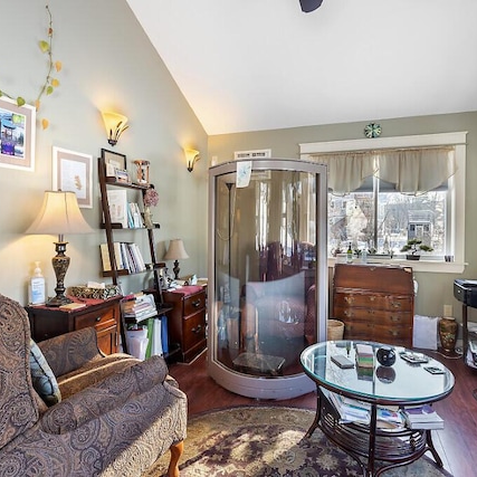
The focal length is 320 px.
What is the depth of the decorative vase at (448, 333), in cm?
335.0
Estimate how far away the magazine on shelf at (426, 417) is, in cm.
165.6
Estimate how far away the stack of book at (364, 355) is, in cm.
192.6
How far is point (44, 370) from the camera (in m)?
1.186
